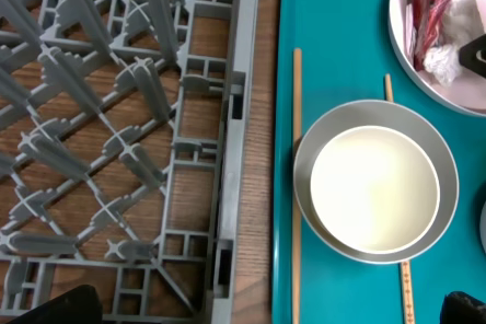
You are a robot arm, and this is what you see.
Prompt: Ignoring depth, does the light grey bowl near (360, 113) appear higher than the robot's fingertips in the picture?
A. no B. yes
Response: B. yes

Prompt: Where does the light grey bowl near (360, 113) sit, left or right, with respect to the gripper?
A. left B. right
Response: B. right

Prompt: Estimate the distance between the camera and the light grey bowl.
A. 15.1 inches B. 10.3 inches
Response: B. 10.3 inches

